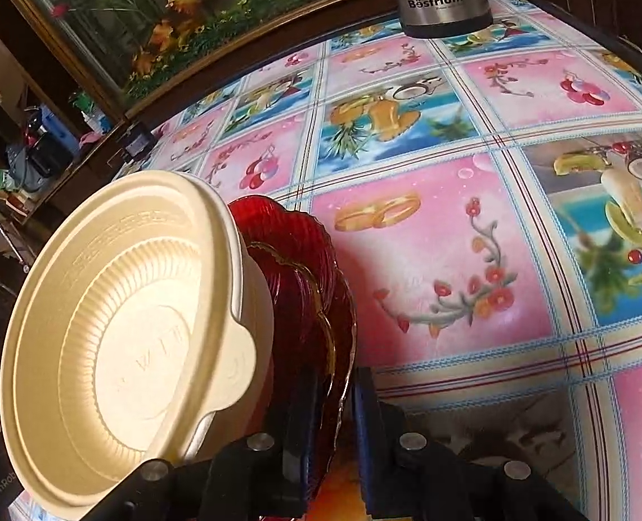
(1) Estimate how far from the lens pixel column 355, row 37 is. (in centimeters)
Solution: 45.0
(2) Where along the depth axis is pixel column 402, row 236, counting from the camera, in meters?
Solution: 0.190
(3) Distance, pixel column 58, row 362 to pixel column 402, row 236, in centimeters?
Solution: 20.2
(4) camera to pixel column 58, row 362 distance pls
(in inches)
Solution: 5.4
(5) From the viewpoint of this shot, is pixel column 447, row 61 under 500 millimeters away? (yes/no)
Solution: yes
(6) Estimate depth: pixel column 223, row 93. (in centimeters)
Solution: 53.6
